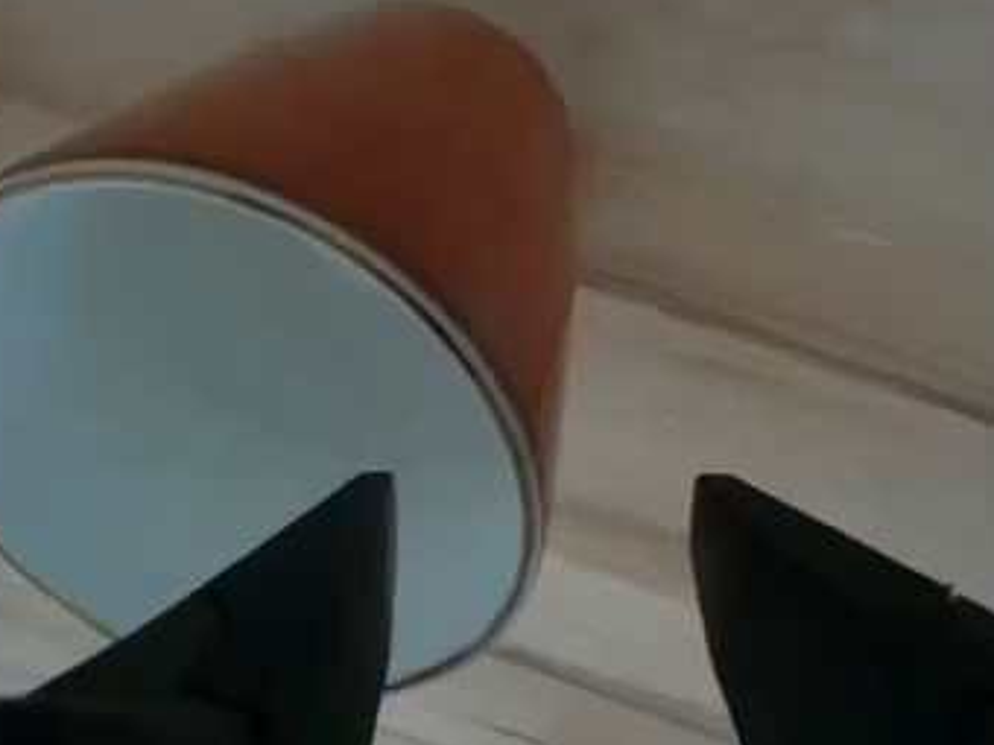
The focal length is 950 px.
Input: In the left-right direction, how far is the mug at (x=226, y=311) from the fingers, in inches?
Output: 1.6 inches to the left.
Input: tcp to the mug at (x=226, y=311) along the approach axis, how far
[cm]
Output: 1.5 centimeters.
